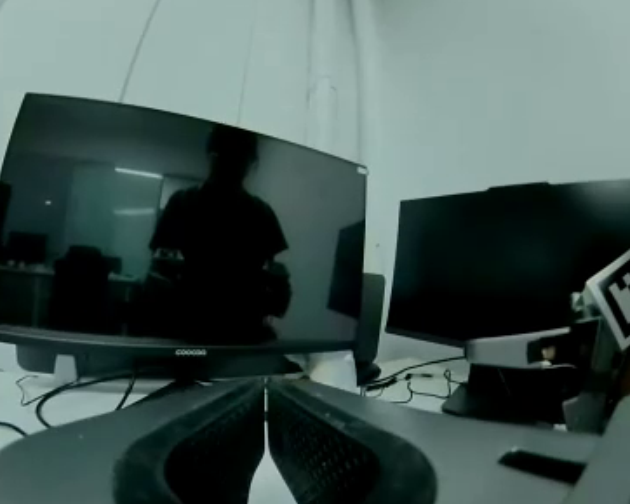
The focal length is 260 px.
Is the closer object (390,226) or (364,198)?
(364,198)

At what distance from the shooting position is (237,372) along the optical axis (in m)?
0.484

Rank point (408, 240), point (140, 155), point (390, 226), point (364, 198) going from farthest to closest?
point (390, 226), point (408, 240), point (364, 198), point (140, 155)

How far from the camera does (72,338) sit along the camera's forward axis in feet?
0.808

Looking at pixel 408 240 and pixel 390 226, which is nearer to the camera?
pixel 408 240

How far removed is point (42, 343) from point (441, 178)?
1120 millimetres

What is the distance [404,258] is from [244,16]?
0.887m

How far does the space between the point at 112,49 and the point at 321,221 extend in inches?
27.10

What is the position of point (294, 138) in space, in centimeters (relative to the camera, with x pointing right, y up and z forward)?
(-5.1, 33.7, 74.0)

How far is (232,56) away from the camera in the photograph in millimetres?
637

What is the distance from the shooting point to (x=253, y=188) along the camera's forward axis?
0.400 metres

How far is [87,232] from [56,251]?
0.051 metres

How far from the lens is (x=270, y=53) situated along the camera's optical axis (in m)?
0.712

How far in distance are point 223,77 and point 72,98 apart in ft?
1.531

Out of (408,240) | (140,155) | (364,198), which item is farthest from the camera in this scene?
(408,240)

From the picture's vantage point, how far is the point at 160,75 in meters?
0.519

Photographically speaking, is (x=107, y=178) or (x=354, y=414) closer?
(x=354, y=414)

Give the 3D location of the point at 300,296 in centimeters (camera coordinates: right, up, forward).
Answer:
(-2.4, -7.5, 44.0)

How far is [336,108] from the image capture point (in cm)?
75.1

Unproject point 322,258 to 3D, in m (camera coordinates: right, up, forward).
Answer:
(0.014, -0.011, 0.467)

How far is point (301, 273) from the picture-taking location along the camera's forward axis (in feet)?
1.454

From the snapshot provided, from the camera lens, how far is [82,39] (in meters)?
0.391

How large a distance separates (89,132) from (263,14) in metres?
0.798
